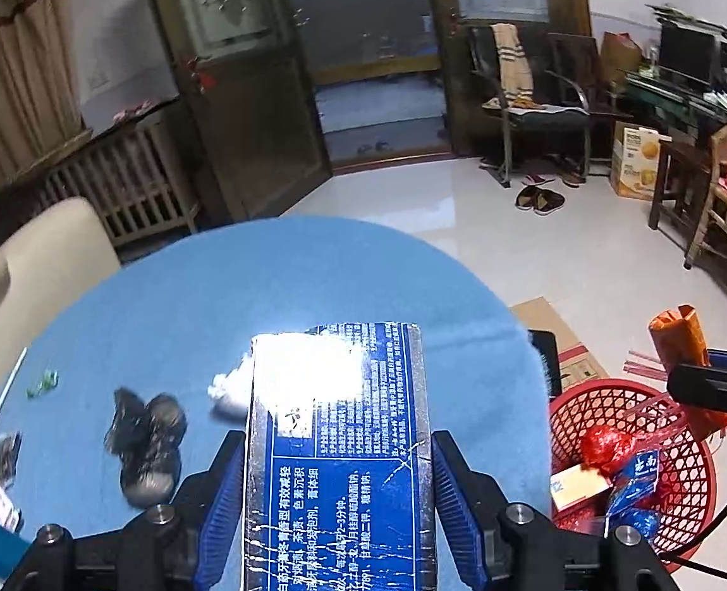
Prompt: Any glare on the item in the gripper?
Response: Yes, a bright reflection washes out part of its upper face.

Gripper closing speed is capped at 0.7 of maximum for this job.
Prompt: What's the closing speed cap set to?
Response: The gripper closing speed is capped at 0.7 of maximum.

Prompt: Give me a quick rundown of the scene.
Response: A gripper is holding a blue printed carton over a table with a blue cover, with a dark plastic-wrapped item and a crumpled white item also on it. A red basket holding packets and wrappers sits to the right. Behind are an open door, chairs, a pair of shoes on the pale floor and a desk with a monitor.

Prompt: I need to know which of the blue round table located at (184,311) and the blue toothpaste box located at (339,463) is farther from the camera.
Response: The blue round table.

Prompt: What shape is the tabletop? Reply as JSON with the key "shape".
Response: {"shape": "round"}

